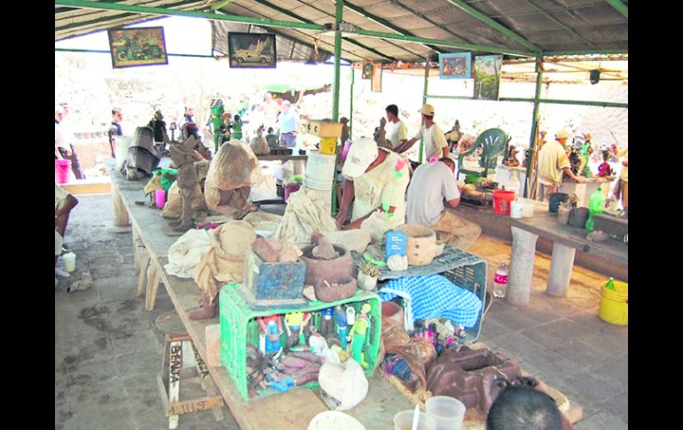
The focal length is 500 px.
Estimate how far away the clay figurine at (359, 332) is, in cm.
231.8
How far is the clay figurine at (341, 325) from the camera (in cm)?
235.5
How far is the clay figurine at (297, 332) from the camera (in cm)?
232.8
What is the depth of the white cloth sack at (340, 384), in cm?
208.8
